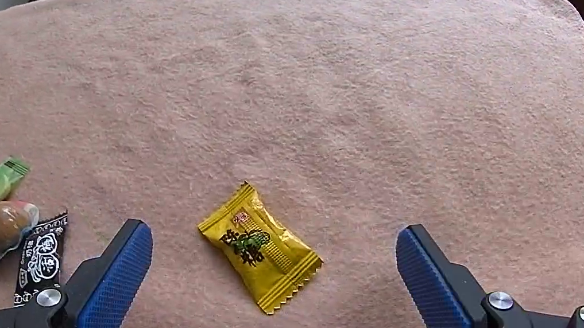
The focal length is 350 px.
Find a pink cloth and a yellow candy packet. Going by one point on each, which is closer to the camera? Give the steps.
Pink cloth: at (372, 101), depth ≈ 16.6 cm
Yellow candy packet: at (274, 264), depth ≈ 12.0 cm
Compare the depths: 12.0 < 16.6
Closer to the camera: yellow candy packet
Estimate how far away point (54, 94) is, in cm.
19.8
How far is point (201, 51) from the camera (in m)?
0.202
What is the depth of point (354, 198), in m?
0.138
